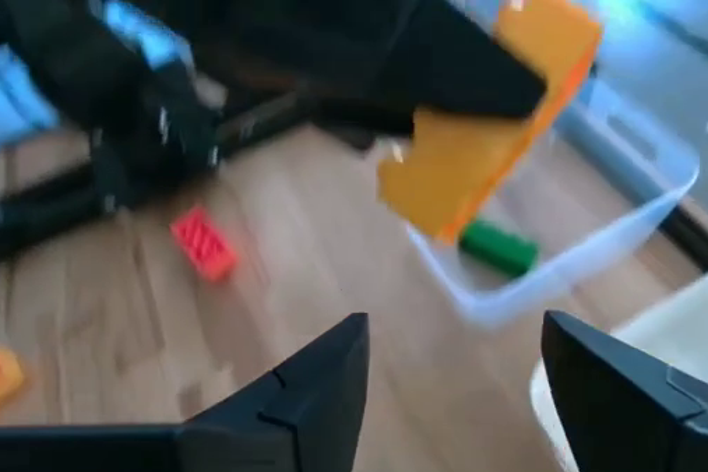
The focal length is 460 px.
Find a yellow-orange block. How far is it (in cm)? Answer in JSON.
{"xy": [439, 183], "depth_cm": 11.0}
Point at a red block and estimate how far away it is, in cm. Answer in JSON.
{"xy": [203, 243], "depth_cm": 40.5}
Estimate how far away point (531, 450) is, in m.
0.306
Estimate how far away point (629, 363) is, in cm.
7.6
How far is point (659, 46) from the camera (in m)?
1.724
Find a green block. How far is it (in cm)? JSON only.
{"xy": [500, 249], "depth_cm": 35.0}
